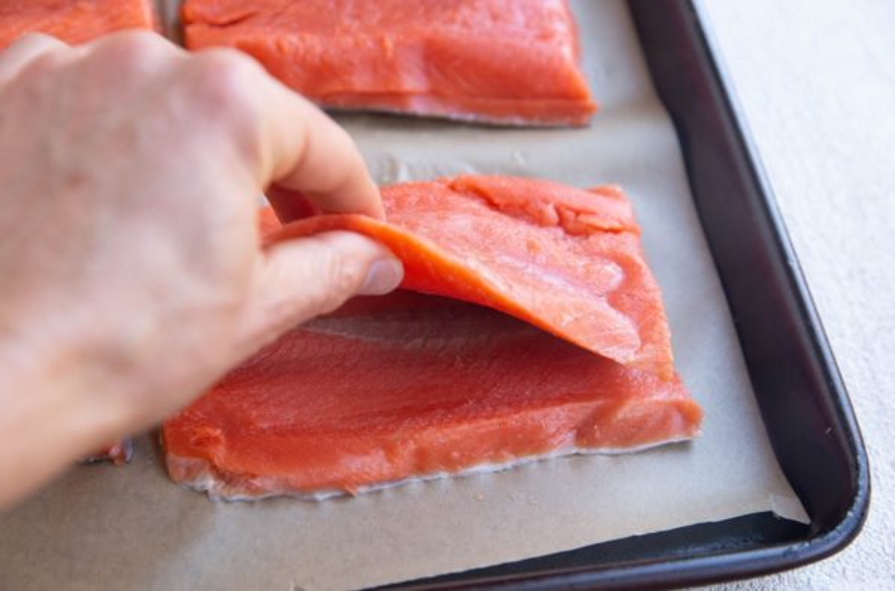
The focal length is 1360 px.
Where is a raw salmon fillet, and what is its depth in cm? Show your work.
Location: (449, 351)
Edges: (167, 454), (651, 279)
Size in the image = sqrt((651 - 167)^2 + (454 - 279)^2) = 515 px
Real size: about 13.5 cm
Depth = focal length * real size / size in the image = 1360 * 13.5 / 515 = 35.7 cm
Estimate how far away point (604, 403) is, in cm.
35.7
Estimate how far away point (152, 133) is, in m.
0.251
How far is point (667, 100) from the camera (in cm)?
44.5
